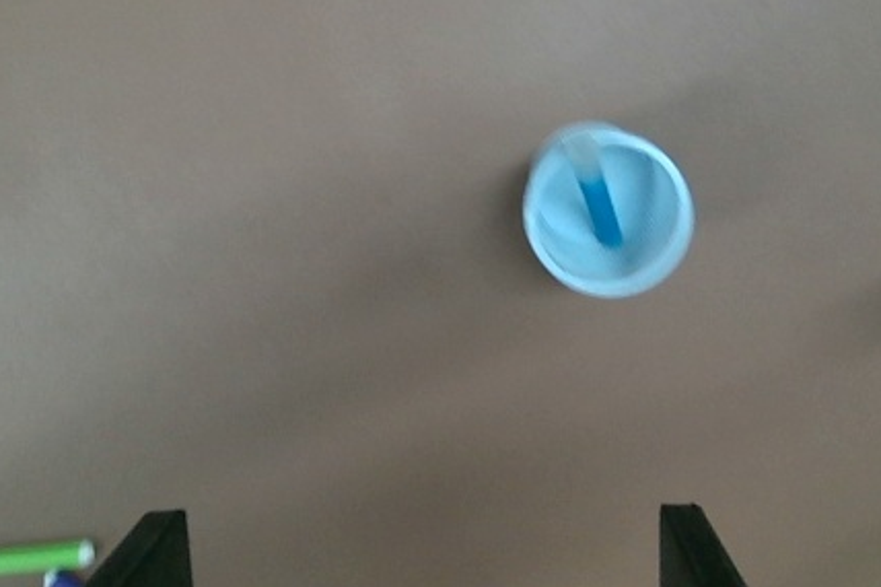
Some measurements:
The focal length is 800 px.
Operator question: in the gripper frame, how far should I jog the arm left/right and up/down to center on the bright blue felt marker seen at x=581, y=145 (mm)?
right by 76mm; up by 73mm
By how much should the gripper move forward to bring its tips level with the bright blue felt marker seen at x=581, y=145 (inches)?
13.0in
